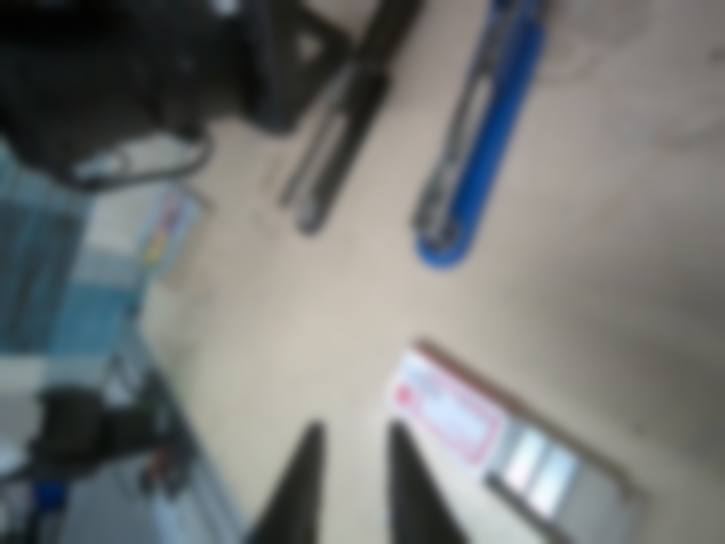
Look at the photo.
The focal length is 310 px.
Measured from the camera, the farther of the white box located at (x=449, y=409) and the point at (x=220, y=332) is the point at (x=220, y=332).
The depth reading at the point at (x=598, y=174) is 164 mm.
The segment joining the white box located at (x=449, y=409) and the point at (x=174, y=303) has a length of 462 mm.
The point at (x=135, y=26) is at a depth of 137 mm.
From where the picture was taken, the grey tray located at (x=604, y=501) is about 140 mm away.
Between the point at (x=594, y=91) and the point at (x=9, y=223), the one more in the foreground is the point at (x=594, y=91).
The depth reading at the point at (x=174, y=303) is 480 mm.
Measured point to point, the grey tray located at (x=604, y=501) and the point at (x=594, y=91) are 195 mm apart.
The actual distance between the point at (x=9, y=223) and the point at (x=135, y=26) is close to 589 mm.
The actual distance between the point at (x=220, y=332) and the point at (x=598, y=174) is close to 389 mm.
